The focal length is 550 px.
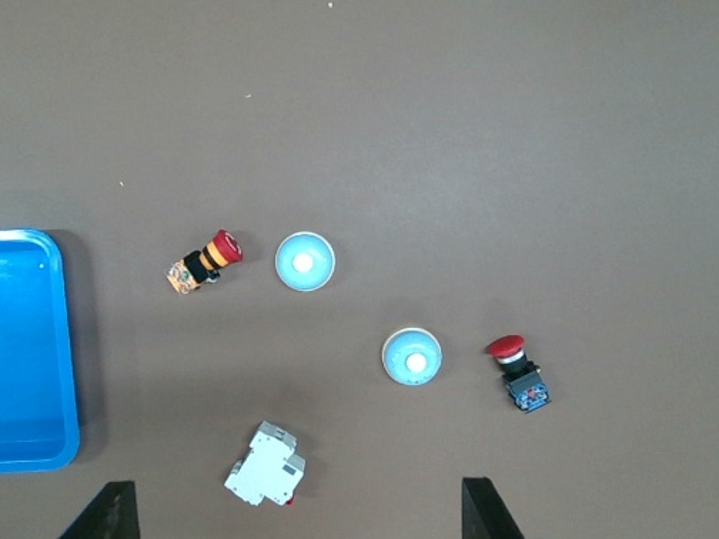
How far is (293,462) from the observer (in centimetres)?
58.6

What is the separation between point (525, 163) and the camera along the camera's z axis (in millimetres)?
601

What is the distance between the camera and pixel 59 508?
23.94 inches

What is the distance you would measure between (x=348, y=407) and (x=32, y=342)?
360 millimetres

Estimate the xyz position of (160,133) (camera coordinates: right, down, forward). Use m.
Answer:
(-0.214, -0.146, 0.589)

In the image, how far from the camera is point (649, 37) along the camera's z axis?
0.60 meters

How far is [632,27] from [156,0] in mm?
502

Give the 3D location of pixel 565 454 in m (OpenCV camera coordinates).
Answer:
(0.231, 0.208, 0.620)

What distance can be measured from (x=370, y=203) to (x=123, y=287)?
0.29m

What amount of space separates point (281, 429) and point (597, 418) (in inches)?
13.84

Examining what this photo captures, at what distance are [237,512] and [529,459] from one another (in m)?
0.34

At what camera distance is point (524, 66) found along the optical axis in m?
0.59

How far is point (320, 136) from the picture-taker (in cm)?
59.4

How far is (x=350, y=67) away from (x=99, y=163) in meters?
0.29

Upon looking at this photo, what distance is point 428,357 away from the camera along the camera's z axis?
0.57 metres

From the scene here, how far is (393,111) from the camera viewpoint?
595 mm

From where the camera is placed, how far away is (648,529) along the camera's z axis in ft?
2.06

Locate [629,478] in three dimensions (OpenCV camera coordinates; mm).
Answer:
(304, 236, 623)
